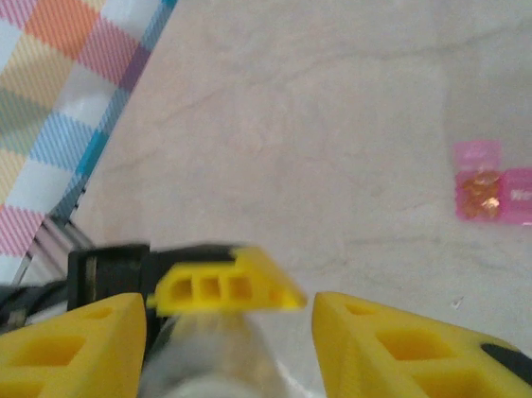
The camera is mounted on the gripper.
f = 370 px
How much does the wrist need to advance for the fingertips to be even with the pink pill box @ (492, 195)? approx. 6.5 in
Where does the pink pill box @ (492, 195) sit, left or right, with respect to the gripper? right
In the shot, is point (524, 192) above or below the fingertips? above
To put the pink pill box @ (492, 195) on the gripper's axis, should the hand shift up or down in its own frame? down
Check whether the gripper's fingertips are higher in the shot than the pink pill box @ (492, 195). no
